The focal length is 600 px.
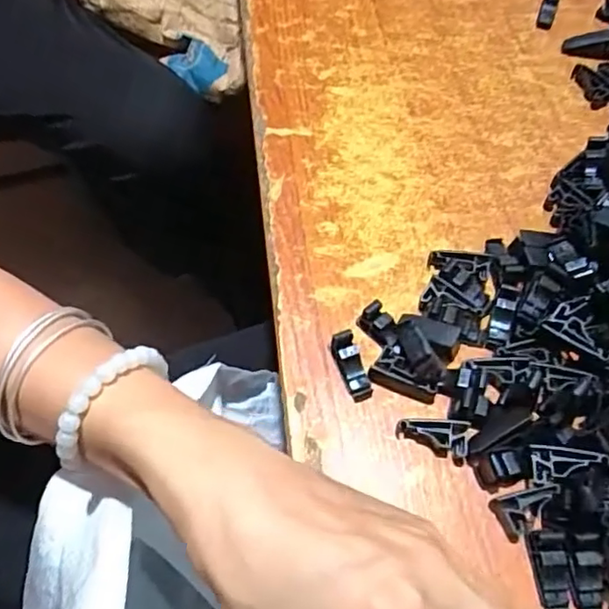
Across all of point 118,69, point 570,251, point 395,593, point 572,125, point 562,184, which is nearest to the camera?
point 395,593

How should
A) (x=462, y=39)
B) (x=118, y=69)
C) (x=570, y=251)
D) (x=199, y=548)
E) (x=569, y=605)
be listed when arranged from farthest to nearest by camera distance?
(x=118, y=69), (x=462, y=39), (x=570, y=251), (x=569, y=605), (x=199, y=548)

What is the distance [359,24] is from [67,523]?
342 mm

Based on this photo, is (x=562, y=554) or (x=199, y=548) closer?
(x=199, y=548)

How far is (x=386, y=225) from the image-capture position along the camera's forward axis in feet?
1.034

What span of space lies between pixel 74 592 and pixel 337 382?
0.139 m

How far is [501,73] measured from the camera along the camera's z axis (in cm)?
37.2

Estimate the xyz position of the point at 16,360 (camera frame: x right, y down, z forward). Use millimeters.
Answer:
(-118, 23, 243)

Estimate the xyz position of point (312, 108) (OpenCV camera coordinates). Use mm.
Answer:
(5, -118, 358)

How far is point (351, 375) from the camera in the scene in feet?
0.871

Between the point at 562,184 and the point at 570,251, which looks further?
the point at 562,184

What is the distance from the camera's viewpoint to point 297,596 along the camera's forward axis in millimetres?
175

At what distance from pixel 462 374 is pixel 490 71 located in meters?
0.214

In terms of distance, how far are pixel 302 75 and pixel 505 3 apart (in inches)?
6.07

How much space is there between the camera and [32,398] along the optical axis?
0.246 m

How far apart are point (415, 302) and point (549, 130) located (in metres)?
0.144

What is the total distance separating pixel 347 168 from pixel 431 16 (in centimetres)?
14.5

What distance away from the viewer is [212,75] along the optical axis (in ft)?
1.888

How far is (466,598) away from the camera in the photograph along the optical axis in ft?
0.600

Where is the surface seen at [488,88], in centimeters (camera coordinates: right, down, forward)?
(11.3, -13.3, 36.6)

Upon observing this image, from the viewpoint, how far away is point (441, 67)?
1.229ft

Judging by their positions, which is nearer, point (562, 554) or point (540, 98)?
point (562, 554)

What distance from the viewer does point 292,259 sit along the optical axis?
0.306 m
